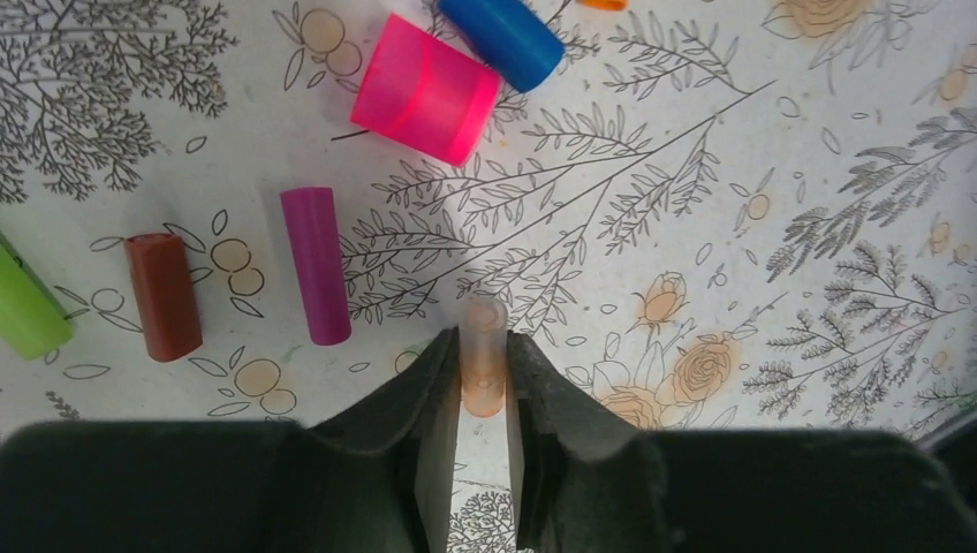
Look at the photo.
The lateral correction needed for the green pen is to the left.
Counting only the direction the gripper points, the blue cap is ahead of the jaw tips by 1.6 inches.
The side offset from the fingertips to the blue cap works out to 0.3 inches to the right.
The camera is separated from the green pen by 4.5 inches.
